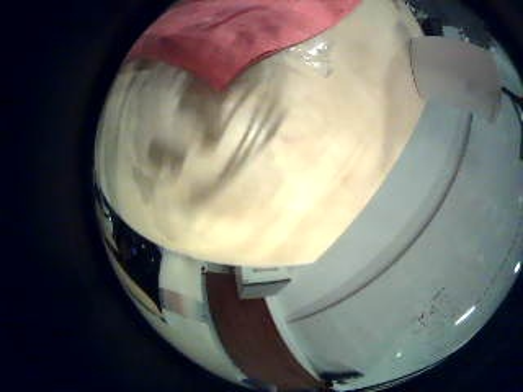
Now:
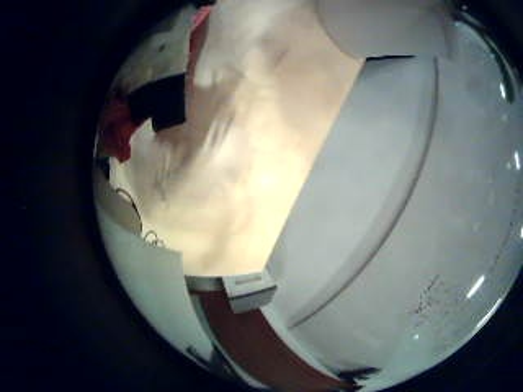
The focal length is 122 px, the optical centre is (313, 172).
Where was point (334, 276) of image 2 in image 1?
[347, 281]
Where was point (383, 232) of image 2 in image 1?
[402, 247]
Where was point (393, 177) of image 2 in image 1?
[420, 200]
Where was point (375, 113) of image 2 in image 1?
[413, 138]
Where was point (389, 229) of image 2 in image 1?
[409, 245]
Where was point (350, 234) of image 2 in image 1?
[373, 244]
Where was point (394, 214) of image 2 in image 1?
[415, 233]
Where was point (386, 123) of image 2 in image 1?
[422, 150]
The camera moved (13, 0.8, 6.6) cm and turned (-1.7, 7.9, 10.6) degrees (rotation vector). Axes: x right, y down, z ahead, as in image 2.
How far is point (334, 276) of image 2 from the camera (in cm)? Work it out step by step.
Match in image 1: (347, 281)
Lens distortion: too large to triangulate
Depth ≈ 57.3 cm
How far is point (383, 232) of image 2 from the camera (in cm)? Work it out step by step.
Match in image 1: (402, 247)
Lens distortion: too large to triangulate
Depth ≈ 48.9 cm
